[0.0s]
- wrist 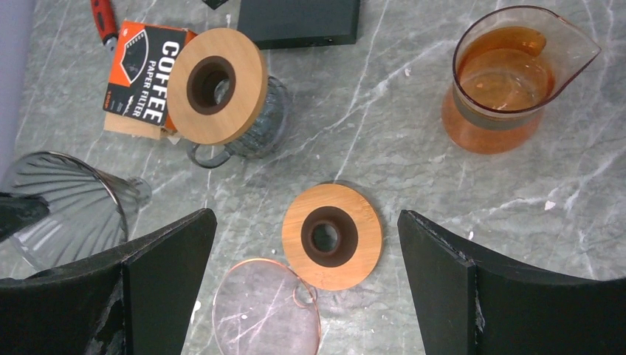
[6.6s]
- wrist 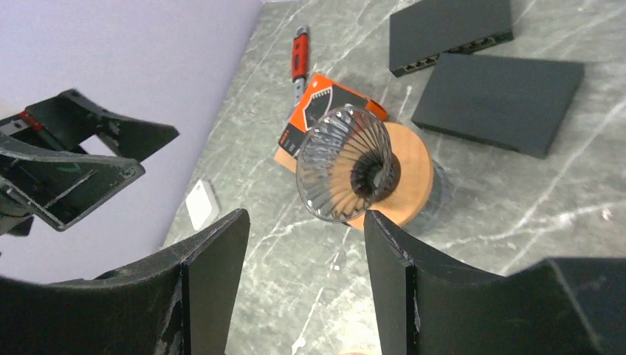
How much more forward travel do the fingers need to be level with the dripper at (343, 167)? ~0.150 meters
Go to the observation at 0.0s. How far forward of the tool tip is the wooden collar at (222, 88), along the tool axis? ~0.206 meters
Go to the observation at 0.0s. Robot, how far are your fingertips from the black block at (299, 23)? ~0.312 meters
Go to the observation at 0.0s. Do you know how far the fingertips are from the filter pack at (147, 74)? ~0.397 meters
